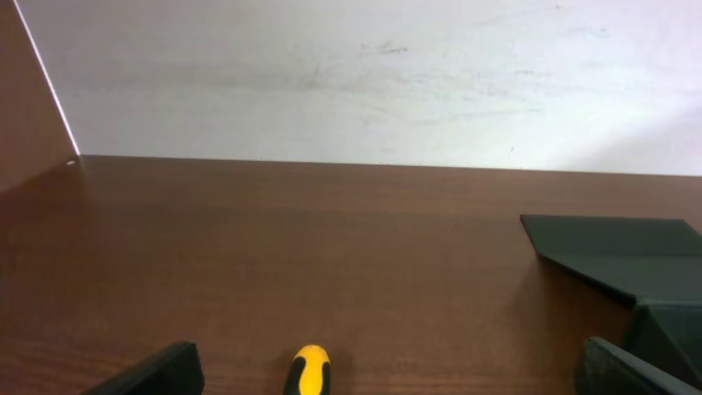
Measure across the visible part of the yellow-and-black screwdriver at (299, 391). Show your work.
Actual span ≈ 2.9 cm
Edge pixels: (282, 390), (328, 394)
Span in the image = √((328 − 282)² + (394 − 390)²) = 46 px
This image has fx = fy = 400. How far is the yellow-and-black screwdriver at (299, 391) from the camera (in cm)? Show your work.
Distance = focal length × actual span / span in the image = 400 × 2.9 / 46 = 25.2 cm
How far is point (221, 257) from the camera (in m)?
0.413
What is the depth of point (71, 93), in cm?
59.9
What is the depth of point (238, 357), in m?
0.303
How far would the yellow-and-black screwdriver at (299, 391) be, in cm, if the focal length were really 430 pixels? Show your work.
Distance = focal length × actual span / span in the image = 430 × 2.9 / 46 = 27.1 cm
